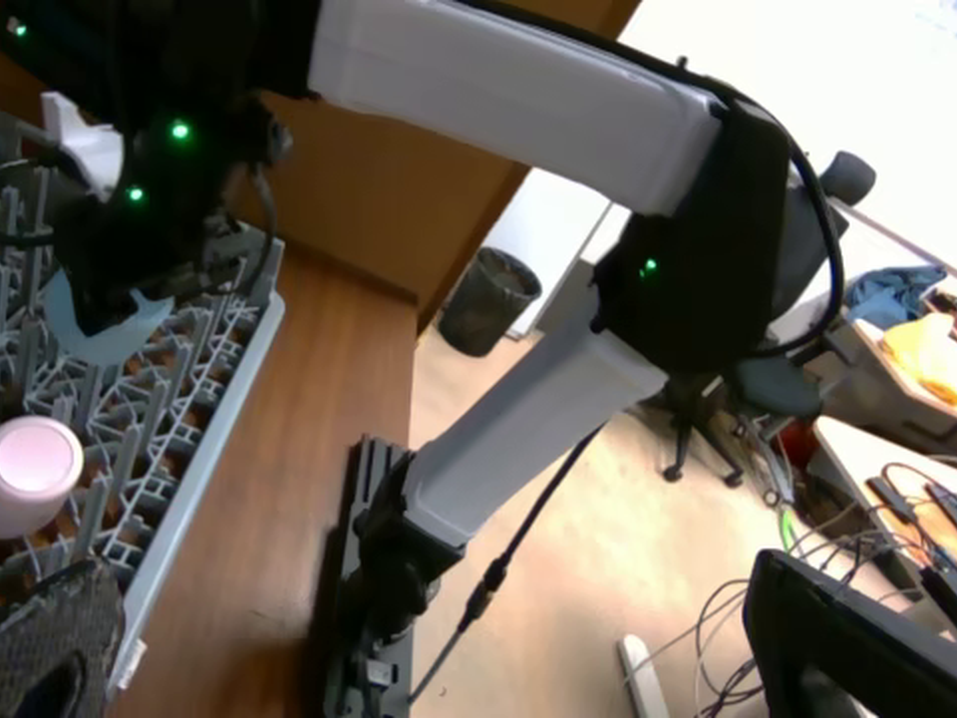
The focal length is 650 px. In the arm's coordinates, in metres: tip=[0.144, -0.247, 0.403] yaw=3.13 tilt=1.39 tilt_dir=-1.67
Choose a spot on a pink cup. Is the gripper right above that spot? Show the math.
Pink cup: pixel (12, 475)
Going straight down, the gripper lands: below the picture
Offset right in the picture ~ -0.141 m
Offset up in the picture ~ 0.214 m
Picture right, in the arm's axes = (cos(yaw), sin(yaw)) = (cos(3.13), sin(3.13)) = (-1.000, 0.012)
Picture up, in the arm's axes = (-sin(yaw), cos(yaw)) = (-0.012, -1.000)
Move = offset right * picture right + offset up * picture up = -0.141 * (-1.000, 0.012) + 0.214 * (-0.012, -1.000) = (0.138, -0.216) m
Goal = tip + move = (0.144, -0.247) + (0.138, -0.216) = (0.282, -0.463) m
Distance to move = sqrt(0.138**2 + (-0.216)**2) = 0.256 m
Lined up (within 0.02 m)? 0.256 >= 0.02, so no
